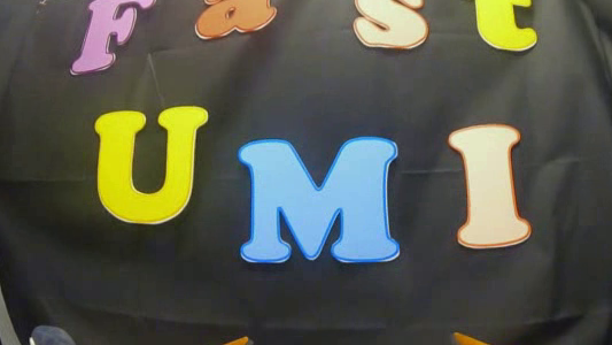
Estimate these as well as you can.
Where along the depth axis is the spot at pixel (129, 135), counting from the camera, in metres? 0.971
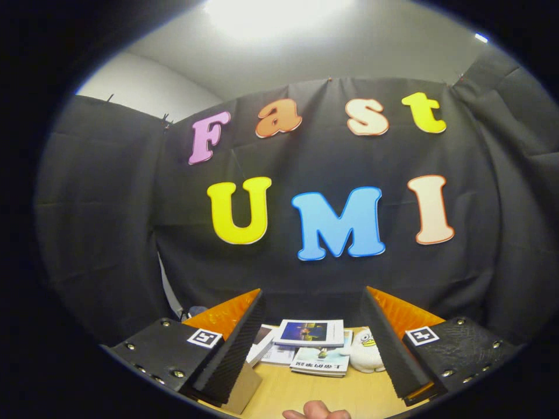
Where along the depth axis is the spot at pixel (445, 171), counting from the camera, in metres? 0.573
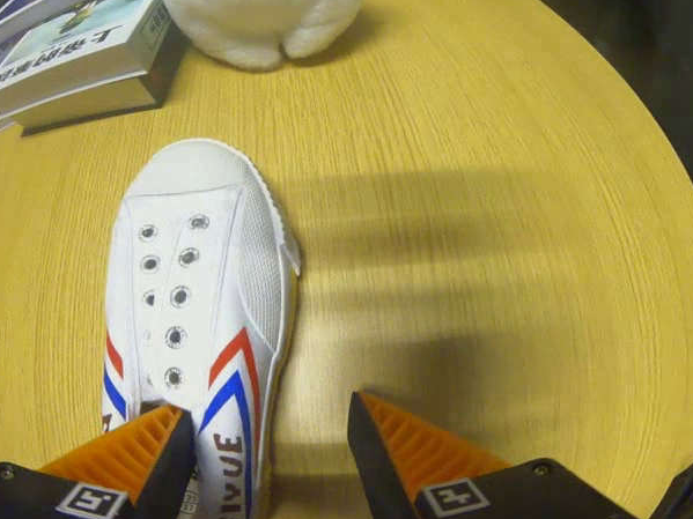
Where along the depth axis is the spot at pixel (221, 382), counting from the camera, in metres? 0.130
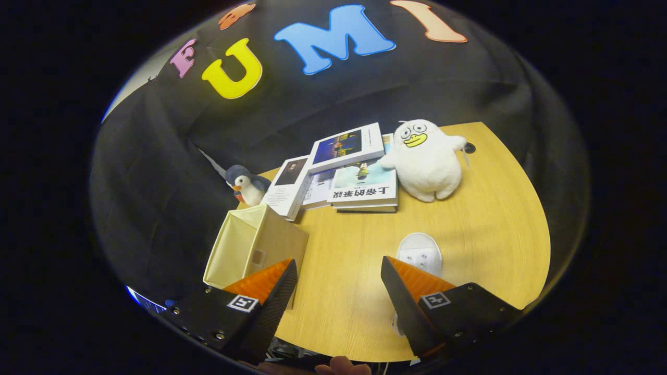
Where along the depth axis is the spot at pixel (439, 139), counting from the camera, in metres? 0.290
